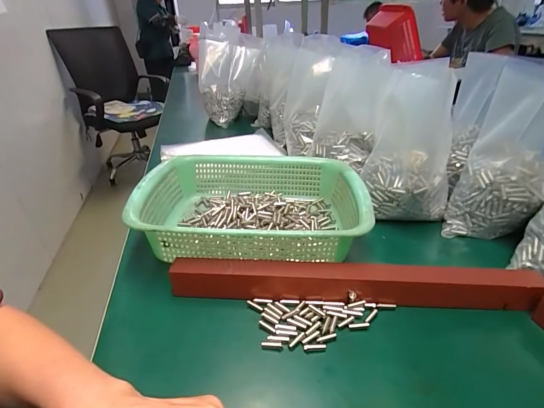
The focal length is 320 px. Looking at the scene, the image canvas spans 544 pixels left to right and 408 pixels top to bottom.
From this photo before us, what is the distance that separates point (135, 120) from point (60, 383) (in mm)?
2090

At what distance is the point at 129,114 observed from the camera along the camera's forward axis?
6.892 ft

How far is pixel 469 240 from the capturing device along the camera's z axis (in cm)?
45.3

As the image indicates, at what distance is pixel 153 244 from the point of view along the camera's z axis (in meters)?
0.38

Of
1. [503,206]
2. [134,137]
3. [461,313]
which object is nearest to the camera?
[461,313]

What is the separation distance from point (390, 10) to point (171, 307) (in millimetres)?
1336

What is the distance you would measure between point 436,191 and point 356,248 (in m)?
0.14

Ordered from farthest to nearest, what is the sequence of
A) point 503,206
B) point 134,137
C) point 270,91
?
point 134,137, point 270,91, point 503,206

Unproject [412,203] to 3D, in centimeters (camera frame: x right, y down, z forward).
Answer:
(19.9, -0.1, 44.9)

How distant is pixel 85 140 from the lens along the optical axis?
6.843 ft

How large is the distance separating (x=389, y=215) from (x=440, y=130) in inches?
5.43

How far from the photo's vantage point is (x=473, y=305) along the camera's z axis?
0.34m

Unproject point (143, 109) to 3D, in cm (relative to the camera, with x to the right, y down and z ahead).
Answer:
(-85.7, -63.0, 213.8)

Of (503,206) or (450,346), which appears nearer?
(450,346)

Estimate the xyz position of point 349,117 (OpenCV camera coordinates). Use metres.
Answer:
(0.128, -0.144, 0.529)

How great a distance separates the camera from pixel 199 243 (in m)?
0.36

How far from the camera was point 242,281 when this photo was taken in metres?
0.35

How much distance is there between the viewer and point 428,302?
34.6cm

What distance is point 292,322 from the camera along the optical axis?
32.9 cm

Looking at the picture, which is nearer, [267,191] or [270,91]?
[267,191]

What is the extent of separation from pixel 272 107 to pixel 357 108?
1.086 ft

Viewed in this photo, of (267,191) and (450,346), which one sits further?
(267,191)

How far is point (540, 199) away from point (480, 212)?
6.6cm
